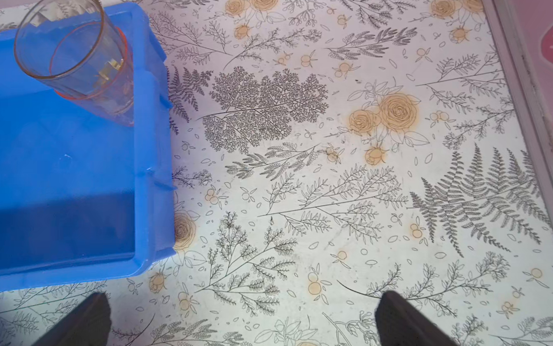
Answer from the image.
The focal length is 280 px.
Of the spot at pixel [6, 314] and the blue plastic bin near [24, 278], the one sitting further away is the spot at pixel [6, 314].
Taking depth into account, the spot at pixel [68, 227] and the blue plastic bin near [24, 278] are 10.8 cm apart.
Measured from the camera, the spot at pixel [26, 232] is 30.8 cm away.
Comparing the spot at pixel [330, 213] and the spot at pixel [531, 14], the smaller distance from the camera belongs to the spot at pixel [330, 213].
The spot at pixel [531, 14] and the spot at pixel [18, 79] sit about 64.8 cm from each other.
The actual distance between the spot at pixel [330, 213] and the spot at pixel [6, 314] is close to 38.8 cm.
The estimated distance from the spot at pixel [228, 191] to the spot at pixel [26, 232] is 25.2 cm.
